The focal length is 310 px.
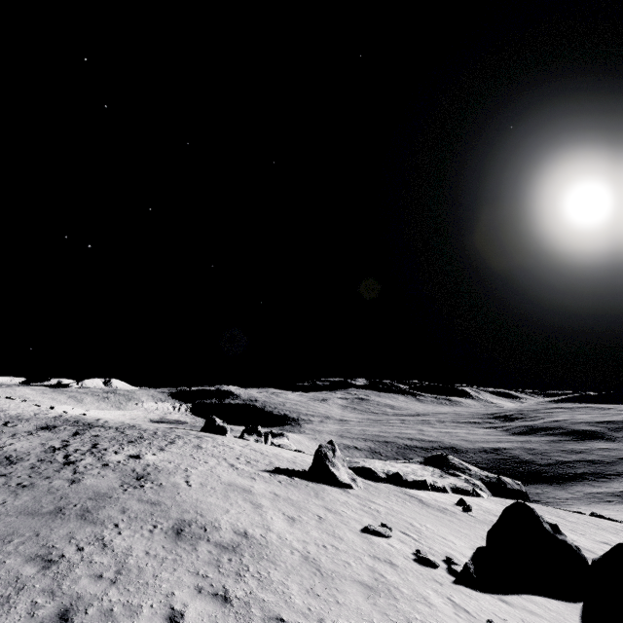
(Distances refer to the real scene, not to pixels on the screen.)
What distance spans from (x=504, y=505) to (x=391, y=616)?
28.4 metres

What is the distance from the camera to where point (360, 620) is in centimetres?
684

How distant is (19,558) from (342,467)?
1841cm

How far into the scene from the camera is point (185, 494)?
12555 millimetres

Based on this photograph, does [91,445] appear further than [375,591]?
Yes

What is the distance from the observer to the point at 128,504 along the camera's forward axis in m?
10.9

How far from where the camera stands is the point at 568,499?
75500mm

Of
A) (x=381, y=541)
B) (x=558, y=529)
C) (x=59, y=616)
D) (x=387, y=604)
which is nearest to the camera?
(x=59, y=616)

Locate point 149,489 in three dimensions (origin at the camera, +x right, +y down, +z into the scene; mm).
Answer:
(-6585, 7218, 12656)

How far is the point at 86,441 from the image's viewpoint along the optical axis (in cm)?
2230

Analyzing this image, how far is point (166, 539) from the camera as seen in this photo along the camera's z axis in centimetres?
886

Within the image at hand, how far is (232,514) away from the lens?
11305 mm

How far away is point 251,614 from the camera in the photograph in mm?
6383

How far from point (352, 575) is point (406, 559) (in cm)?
312

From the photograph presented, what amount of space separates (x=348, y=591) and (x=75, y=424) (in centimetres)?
3391

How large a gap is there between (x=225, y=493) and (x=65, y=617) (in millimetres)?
8191

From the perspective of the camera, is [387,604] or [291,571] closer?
[387,604]

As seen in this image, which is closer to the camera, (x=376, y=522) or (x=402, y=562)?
(x=402, y=562)

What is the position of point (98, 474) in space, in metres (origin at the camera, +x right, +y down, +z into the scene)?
(-9.76, 7.48, 14.29)

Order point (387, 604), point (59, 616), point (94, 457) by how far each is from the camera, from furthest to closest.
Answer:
point (94, 457)
point (387, 604)
point (59, 616)

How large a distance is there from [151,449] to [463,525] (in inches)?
784

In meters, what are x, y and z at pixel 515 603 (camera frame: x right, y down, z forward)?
(6.33, 9.05, 9.67)

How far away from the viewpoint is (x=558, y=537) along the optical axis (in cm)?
1329
